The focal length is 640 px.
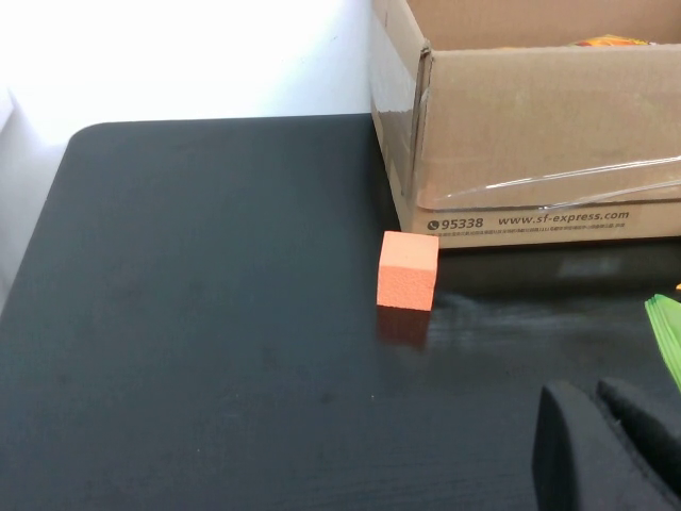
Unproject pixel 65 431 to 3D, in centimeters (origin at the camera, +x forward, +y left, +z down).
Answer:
(35.7, 14.9, 9.2)

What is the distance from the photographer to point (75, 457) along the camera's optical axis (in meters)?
0.34

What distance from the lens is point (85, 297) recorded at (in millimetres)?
437

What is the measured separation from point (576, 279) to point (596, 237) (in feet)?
0.15

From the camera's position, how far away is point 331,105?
2.092 ft

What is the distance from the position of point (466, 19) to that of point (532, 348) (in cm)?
32.4

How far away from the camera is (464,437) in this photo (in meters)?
0.36

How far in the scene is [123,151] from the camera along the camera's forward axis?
58.1 centimetres

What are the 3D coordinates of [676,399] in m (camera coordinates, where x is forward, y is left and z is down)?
(0.382, -0.200, 0.080)

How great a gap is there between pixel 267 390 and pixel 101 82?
0.37 meters

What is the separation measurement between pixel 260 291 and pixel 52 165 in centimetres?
32.7

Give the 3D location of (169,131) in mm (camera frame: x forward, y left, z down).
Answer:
(610, 158, -125)

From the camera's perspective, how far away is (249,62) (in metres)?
0.60

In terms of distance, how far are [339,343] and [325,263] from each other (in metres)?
0.08

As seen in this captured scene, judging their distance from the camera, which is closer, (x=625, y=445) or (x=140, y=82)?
(x=625, y=445)

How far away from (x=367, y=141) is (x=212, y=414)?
12.84 inches

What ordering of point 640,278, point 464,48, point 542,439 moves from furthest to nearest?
point 464,48
point 640,278
point 542,439

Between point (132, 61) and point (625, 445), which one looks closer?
point (625, 445)

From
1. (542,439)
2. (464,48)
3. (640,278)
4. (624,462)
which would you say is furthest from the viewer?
(464,48)

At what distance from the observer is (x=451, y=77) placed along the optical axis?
0.38 m

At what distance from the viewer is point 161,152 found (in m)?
0.58

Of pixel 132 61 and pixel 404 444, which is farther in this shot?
pixel 132 61

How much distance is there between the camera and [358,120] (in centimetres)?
63.1
